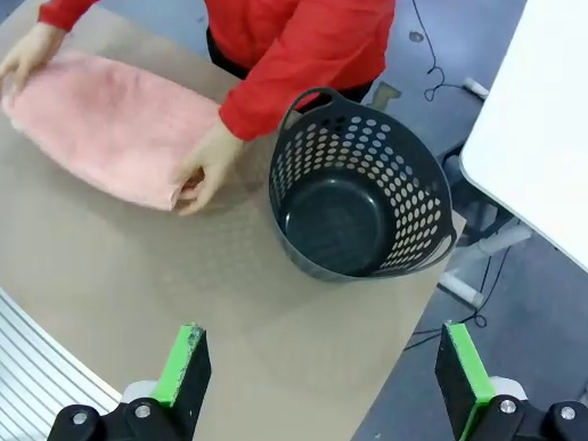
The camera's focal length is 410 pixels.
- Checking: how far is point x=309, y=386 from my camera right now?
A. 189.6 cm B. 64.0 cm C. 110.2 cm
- B
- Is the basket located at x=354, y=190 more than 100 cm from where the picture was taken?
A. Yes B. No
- B
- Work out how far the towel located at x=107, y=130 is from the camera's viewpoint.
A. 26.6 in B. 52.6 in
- A
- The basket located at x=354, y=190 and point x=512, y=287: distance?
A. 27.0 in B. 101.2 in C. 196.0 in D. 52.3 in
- D
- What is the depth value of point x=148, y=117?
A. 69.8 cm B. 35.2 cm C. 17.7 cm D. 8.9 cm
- A
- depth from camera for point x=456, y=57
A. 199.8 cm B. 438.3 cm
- A
